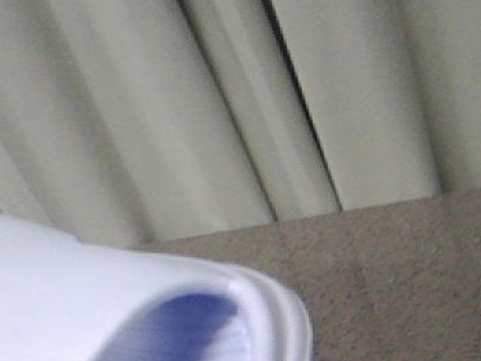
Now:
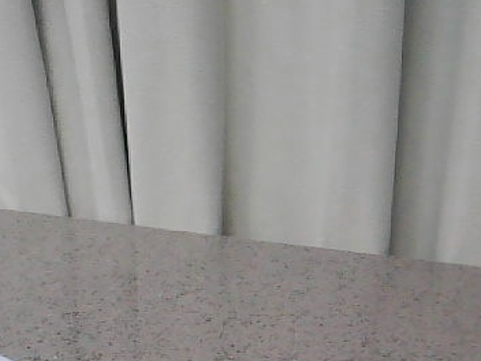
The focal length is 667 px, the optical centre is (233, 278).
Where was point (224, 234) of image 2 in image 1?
[445, 191]
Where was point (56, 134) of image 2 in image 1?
[242, 144]
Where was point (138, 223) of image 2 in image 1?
[347, 207]
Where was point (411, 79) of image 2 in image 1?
out of view
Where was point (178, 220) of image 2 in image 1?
[389, 192]
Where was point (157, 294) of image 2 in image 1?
[389, 280]
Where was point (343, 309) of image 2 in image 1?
out of view
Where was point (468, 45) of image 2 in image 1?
out of view
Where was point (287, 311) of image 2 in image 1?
out of view
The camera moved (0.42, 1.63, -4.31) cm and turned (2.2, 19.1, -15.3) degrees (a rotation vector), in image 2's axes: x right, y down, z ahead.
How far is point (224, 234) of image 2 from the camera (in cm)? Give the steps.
Match in image 1: (445, 191)
Lens distortion: small
Corrected for the turn = (445, 191) rotated by (-2.2, -19.1, 15.3) degrees = (229, 248)
Shift in y = 248 - 234 = 14 px
Pixels from centre = 248 - 278 = -30 px
Depth = (focal length * move down - pixels from centre * move ahead) / shift = (667 * 1.63 - (-30) * (-4.31)) / 14 = (1087.21 - 129.3) / 14 = 957.91 / 14 = 68.4 cm
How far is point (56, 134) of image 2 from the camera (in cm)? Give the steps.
Match in image 1: (242, 144)
Lens distortion: small
Corrected for the turn = (242, 144) rotated by (-2.2, -19.1, 15.3) degrees = (50, 142)
Shift in y = 142 - 134 = 8 px, too small to triangulate
Depth ~ 69.9 cm
